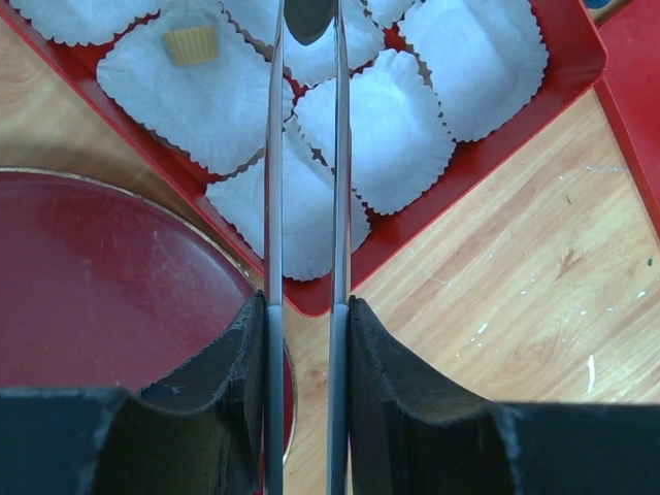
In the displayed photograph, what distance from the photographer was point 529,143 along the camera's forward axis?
0.947 ft

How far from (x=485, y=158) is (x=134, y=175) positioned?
19.7 cm

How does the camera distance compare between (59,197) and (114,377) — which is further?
(114,377)

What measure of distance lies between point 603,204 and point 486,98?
0.120 m

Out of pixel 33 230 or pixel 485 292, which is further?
pixel 485 292

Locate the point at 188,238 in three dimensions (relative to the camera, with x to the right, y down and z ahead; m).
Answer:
(-0.086, -0.005, 0.267)

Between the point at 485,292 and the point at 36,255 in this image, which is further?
the point at 485,292

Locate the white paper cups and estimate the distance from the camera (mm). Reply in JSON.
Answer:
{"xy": [390, 129], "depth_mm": 265}

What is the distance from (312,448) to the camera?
1.088 feet

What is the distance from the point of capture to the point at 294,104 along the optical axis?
0.804 ft

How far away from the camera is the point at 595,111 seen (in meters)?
0.290

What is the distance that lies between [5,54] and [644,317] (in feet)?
1.487

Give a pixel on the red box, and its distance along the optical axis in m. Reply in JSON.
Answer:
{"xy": [581, 62], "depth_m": 0.232}

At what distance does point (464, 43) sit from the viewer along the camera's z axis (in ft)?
0.844

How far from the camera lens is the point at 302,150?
0.829ft

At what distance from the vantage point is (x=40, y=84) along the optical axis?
0.234 metres

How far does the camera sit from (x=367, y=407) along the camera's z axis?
8.5cm

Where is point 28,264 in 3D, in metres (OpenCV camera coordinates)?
(-0.179, 0.010, 0.256)

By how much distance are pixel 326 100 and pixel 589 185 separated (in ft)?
0.624
